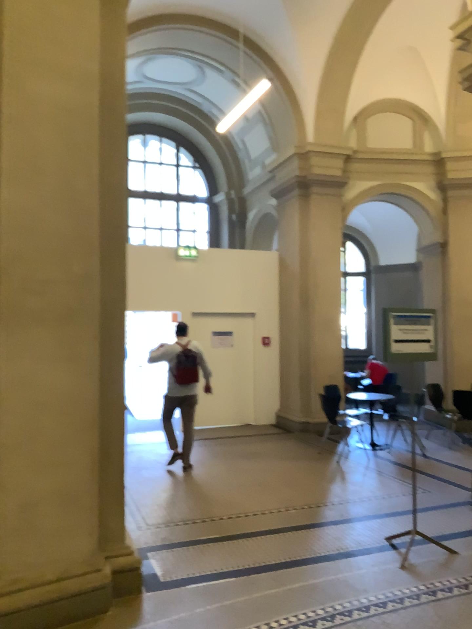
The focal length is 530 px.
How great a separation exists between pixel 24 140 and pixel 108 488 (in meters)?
2.17

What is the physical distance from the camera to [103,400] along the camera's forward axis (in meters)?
3.35

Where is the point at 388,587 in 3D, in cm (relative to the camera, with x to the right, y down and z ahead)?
(97, 176, 332)

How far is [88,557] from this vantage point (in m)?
3.15

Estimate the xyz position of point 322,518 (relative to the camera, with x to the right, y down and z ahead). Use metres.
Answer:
(0.74, 1.78, 4.47)

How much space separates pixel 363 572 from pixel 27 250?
2970mm

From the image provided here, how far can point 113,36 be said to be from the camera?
3.50 metres

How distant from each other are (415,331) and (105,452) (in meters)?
2.46

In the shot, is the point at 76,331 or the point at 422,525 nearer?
the point at 76,331

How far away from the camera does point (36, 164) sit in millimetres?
3068

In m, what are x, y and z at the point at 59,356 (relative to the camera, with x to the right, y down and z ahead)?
(-1.04, 0.29, 3.12)

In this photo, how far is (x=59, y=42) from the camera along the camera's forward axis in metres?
3.17

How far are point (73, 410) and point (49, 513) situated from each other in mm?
591

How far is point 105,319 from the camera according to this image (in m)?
3.42

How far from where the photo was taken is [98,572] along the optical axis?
10.4 feet

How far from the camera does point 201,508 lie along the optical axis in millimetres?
4734

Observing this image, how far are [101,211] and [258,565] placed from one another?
2.61 meters

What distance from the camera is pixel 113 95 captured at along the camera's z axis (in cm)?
347

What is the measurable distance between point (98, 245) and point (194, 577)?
226 cm
